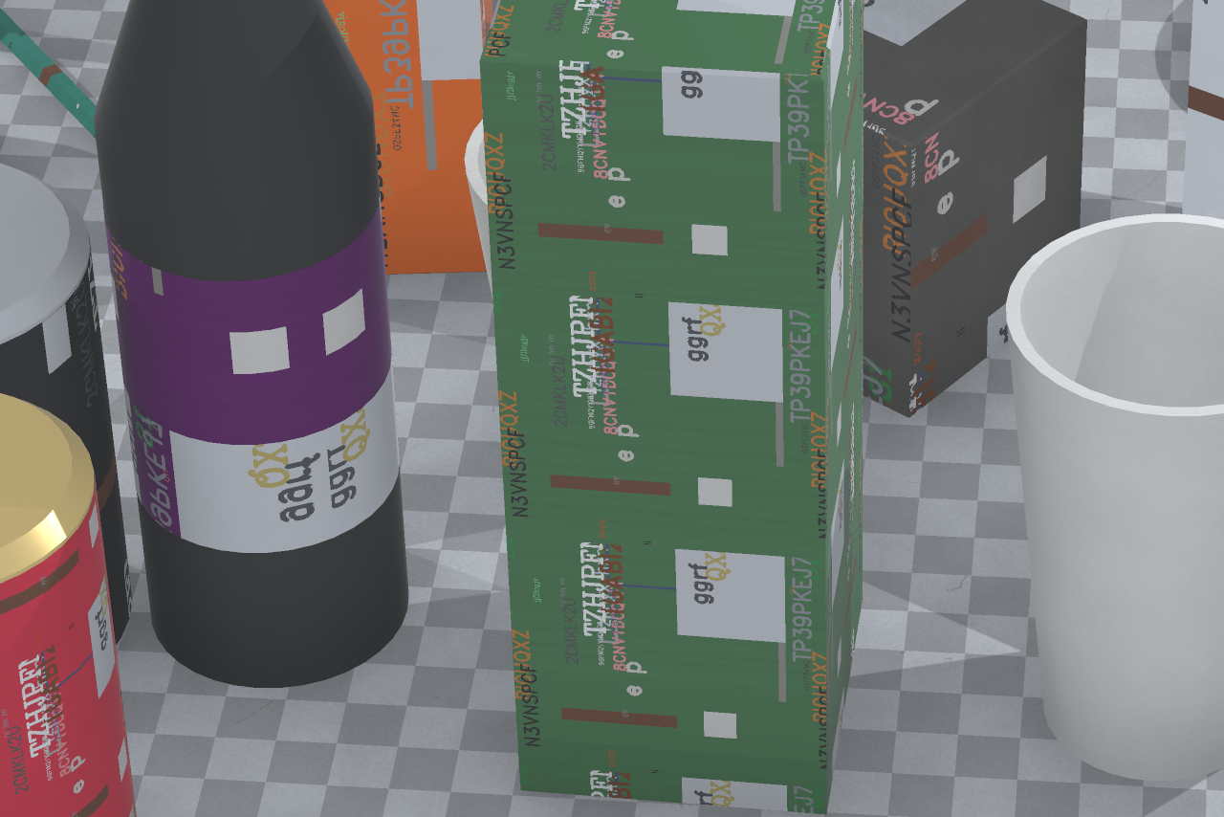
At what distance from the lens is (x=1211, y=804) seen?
1065mm

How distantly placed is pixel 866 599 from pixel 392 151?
17.6cm

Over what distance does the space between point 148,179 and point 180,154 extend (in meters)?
0.010

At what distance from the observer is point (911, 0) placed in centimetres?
117.3

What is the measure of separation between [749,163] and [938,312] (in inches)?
8.38

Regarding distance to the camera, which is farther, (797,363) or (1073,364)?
(1073,364)

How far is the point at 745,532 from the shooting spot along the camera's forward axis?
1.019 metres

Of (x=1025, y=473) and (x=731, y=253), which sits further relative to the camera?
(x=1025, y=473)

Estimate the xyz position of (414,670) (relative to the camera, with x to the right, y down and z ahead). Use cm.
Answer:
(-4.5, 6.0, 110.8)

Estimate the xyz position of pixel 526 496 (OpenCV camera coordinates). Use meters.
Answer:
(-0.018, 0.018, 1.021)

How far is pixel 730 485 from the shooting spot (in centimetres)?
101.2

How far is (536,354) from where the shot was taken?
99.8 cm

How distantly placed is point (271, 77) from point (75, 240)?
7.1 centimetres

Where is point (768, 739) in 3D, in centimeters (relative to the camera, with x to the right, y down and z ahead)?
(3.4, 7.2, 105.4)

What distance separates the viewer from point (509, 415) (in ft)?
3.310

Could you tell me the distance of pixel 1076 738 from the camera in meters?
1.074

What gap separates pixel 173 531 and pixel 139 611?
0.156 feet

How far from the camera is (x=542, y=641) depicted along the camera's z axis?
104.6 cm

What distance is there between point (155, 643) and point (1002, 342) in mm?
227

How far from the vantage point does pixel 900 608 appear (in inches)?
44.09
